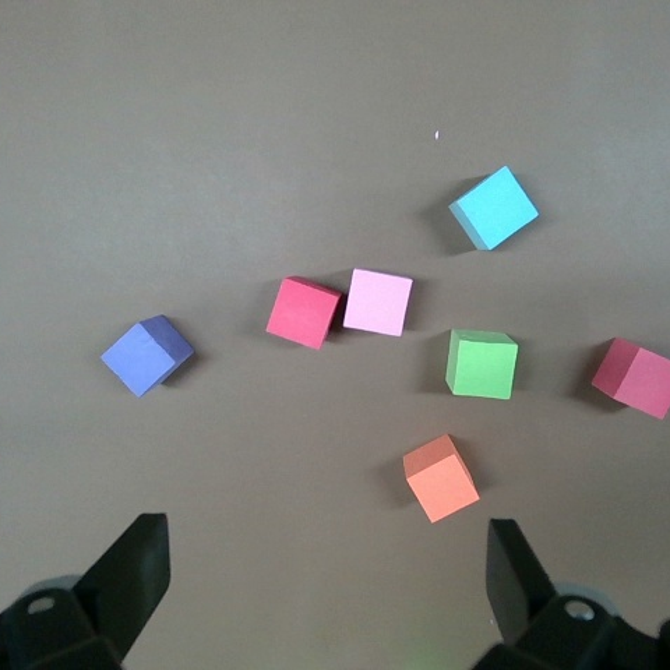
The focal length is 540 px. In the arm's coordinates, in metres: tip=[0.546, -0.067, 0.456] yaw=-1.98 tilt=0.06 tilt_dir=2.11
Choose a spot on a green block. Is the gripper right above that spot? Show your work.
Green block: at (480, 356)
Going straight down, the gripper lands at: (368, 340)
Offset right in the picture ≈ 0.118 m
Offset up in the picture ≈ -0.011 m
Picture right, in the arm's axes = (cos(yaw), sin(yaw)) = (cos(-1.98), sin(-1.98)) = (-0.398, -0.917)
Picture up, in the arm's axes = (-sin(yaw), cos(yaw)) = (0.917, -0.398)
Move = offset right × picture right + offset up × picture up = 0.118 × (-0.398, -0.917) + (-0.011) × (0.917, -0.398) = (-0.057, -0.104) m
Target = tip + move = (0.546, -0.067) + (-0.057, -0.104) = (0.489, -0.171) m
Distance to move = √((-0.057)² + (-0.104)²) = 0.119 m
Lined up (within 0.02 m)? 0.119 ≥ 0.02, so no
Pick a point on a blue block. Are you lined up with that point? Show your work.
Blue block: at (493, 210)
Going straight down, the gripper lands at: (368, 340)
Offset right in the picture ≈ 0.128 m
Offset up in the picture ≈ 0.137 m
Picture right, in the arm's axes = (cos(yaw), sin(yaw)) = (cos(-1.98), sin(-1.98)) = (-0.398, -0.917)
Picture up, in the arm's axes = (-sin(yaw), cos(yaw)) = (0.917, -0.398)
Move = offset right × picture right + offset up × picture up = 0.128 × (-0.398, -0.917) + 0.137 × (0.917, -0.398) = (0.075, -0.172) m
Target = tip + move = (0.546, -0.067) + (0.075, -0.172) = (0.621, -0.239) m
Distance to move = √(0.075² + (-0.172)²) = 0.188 m
Lined up (within 0.02 m)? 0.188 ≥ 0.02, so no
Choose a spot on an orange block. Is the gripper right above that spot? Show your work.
Orange block: at (437, 475)
Going straight down, the gripper lands at: (368, 340)
Offset right in the picture ≈ 0.074 m
Offset up in the picture ≈ -0.140 m
Picture right, in the arm's axes = (cos(yaw), sin(yaw)) = (cos(-1.98), sin(-1.98)) = (-0.398, -0.917)
Picture up, in the arm's axes = (-sin(yaw), cos(yaw)) = (0.917, -0.398)
Move = offset right × picture right + offset up × picture up = 0.074 × (-0.398, -0.917) + (-0.140) × (0.917, -0.398) = (-0.158, -0.012) m
Target = tip + move = (0.546, -0.067) + (-0.158, -0.012) = (0.388, -0.079) m
Distance to move = √((-0.158)² + (-0.012)²) = 0.158 m
Lined up (within 0.02 m)? 0.158 ≥ 0.02, so no
